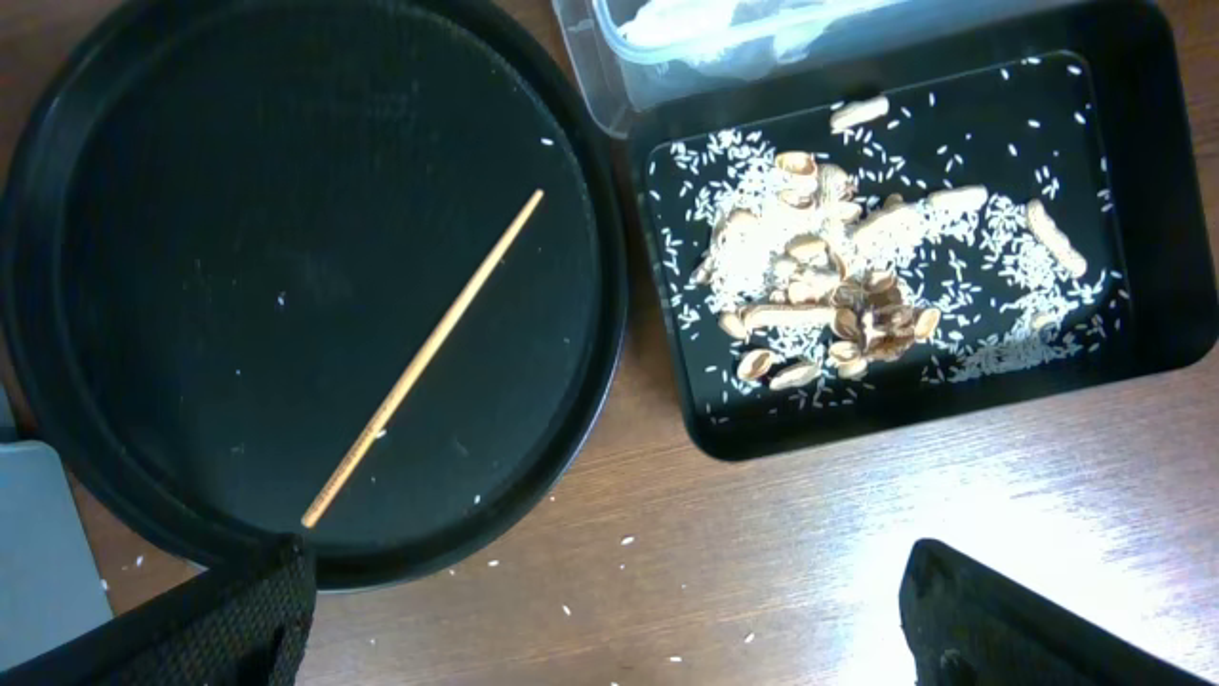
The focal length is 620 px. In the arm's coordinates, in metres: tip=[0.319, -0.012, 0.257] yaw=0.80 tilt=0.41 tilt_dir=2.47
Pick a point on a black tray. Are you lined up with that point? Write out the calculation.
Black tray: pixel (1124, 153)
Where the gripper would land: (626, 393)
Offset right in the image ≈ 0.270 m
Offset up in the image ≈ 0.133 m
Image right, in the arm's axes = (cos(yaw), sin(yaw)) = (cos(0.80), sin(0.80)) = (0.697, 0.717)
Image up, in the arm's axes = (-sin(yaw), cos(yaw)) = (-0.717, 0.697)
Move = offset right * image right + offset up * image up = 0.270 * (0.697, 0.717) + 0.133 * (-0.717, 0.697) = (0.093, 0.286) m
Goal = tip + move = (0.319, -0.012) + (0.093, 0.286) = (0.412, 0.274) m
Distance to move = sqrt(0.093^2 + 0.286^2) = 0.301 m
Lined up (within 0.02 m)? 0.301 >= 0.02, so no
